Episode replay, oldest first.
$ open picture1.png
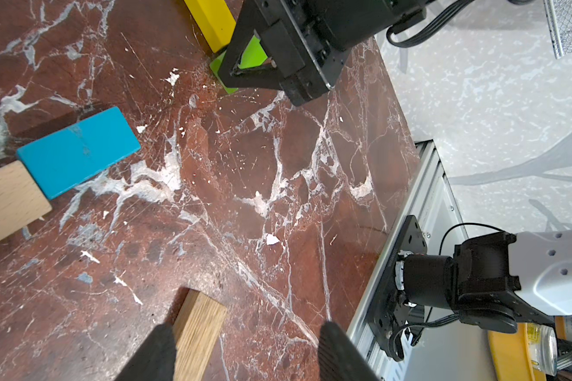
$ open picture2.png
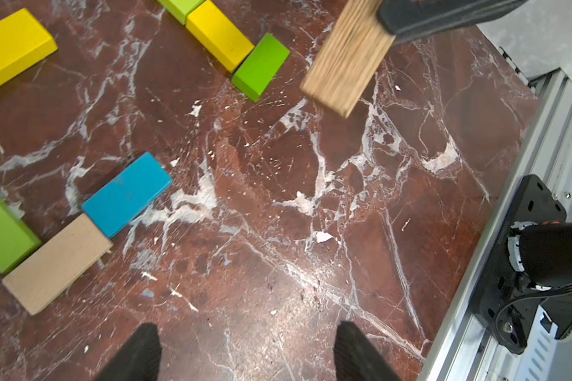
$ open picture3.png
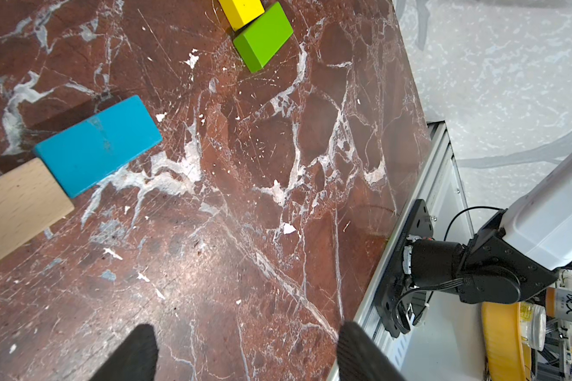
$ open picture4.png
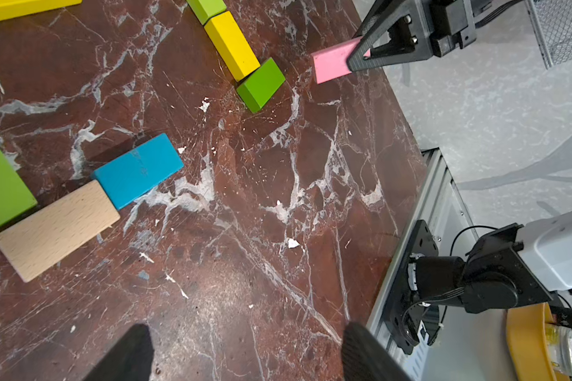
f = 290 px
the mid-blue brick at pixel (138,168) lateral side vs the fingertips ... Left
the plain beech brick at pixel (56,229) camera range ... 172mm
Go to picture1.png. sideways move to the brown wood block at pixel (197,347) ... Left 33mm
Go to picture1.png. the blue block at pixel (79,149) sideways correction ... Left 97mm
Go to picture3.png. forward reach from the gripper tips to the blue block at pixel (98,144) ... 85mm
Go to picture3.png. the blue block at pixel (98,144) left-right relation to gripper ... Left
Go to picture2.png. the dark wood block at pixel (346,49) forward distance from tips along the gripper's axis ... 95mm
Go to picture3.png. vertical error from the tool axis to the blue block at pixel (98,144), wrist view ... Up 30mm
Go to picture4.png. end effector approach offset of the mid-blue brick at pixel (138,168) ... 125mm
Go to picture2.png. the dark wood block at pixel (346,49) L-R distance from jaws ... Right 50mm
